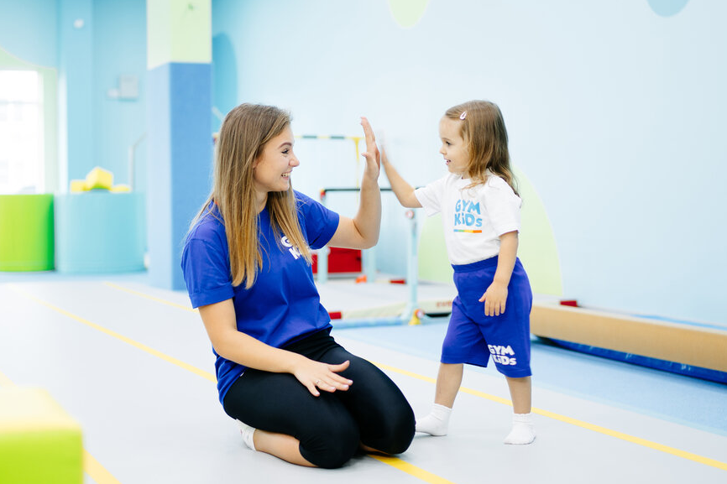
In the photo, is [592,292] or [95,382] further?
[592,292]

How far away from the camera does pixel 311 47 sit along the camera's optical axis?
881 cm

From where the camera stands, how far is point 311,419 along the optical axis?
2258mm

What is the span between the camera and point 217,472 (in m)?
2.29

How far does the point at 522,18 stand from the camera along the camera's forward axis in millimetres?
5736

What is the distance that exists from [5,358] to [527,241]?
11.3 feet

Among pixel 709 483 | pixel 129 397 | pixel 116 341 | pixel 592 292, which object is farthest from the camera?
pixel 592 292

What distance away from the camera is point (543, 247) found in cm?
563

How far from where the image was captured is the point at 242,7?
10533mm

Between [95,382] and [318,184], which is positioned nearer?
[95,382]

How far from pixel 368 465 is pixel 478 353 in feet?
1.77

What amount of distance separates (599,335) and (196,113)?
3.94m

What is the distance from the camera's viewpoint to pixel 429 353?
13.3 feet

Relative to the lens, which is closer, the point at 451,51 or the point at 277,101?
the point at 451,51

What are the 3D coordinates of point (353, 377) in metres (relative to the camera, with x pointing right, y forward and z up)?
(-0.03, 2.43, -0.40)

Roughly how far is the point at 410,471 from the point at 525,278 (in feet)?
2.35

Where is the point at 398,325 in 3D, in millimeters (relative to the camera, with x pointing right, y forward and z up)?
(209, 5008, -500)

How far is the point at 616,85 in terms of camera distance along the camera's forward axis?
502 cm

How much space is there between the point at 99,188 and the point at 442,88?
3.63 m

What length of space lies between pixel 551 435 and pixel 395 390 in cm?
60

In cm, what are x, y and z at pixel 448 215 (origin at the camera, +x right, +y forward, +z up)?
(27, 269, 8)

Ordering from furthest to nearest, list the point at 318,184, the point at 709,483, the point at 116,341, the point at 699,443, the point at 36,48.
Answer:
the point at 36,48 > the point at 318,184 > the point at 116,341 > the point at 699,443 > the point at 709,483

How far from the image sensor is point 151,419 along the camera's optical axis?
2.82 metres
